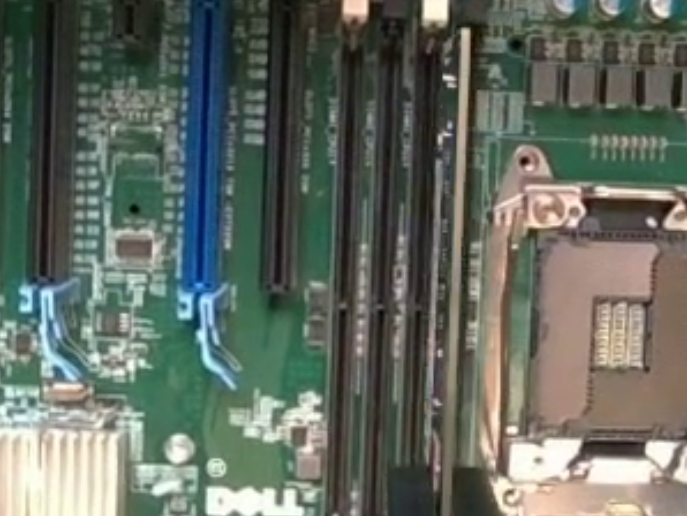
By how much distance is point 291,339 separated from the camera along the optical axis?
0.255m

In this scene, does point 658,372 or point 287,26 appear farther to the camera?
point 658,372

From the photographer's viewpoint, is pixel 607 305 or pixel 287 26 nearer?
pixel 287 26

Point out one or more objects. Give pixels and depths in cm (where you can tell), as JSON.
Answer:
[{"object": "CPU socket", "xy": [618, 342], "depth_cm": 25.6}, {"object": "ram", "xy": [457, 263]}, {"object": "motherboard", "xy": [137, 192], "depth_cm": 24.8}]

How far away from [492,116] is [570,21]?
0.112ft

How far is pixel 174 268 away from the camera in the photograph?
0.251m

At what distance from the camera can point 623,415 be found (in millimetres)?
258

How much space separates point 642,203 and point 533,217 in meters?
0.032

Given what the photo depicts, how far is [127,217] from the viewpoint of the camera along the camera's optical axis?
0.249 metres

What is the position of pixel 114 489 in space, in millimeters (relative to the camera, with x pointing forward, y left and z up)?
(253, 61, -61)

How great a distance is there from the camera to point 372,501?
0.258 metres

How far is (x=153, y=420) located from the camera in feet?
0.844

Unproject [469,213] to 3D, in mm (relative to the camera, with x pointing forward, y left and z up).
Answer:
(250, -35, 13)

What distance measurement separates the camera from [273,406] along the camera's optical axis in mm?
257

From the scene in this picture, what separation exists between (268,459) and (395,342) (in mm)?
48

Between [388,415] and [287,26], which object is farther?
[388,415]

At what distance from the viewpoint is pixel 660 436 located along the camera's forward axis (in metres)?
0.258
